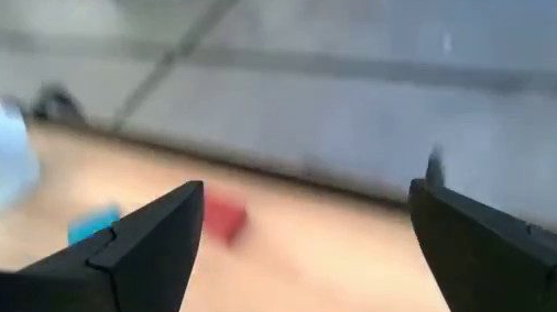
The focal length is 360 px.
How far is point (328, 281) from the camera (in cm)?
34.8
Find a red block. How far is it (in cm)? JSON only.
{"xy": [226, 213], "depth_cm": 39.4}
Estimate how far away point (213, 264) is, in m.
0.384
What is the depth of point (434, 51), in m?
1.843
